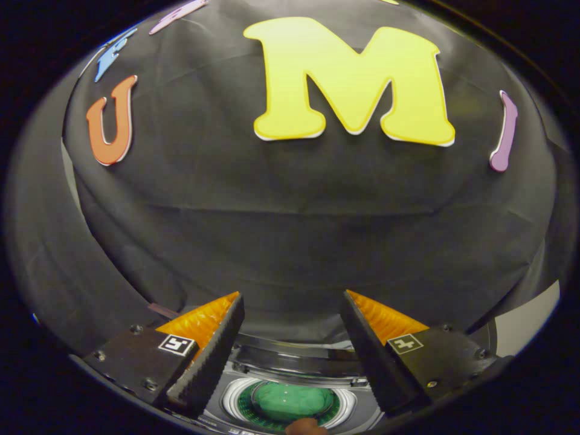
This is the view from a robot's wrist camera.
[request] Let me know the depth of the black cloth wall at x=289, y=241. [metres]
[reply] Approx. 0.469 m.
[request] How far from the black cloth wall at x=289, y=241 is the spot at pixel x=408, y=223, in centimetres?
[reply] Approx. 29.2 cm.
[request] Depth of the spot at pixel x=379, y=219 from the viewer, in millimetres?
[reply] Approx. 396 mm.
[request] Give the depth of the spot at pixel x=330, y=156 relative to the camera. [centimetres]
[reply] Approx. 33.8 cm.
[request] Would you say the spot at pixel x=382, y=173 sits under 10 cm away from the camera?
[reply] No.
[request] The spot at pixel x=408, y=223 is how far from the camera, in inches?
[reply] Approx. 15.3 in.
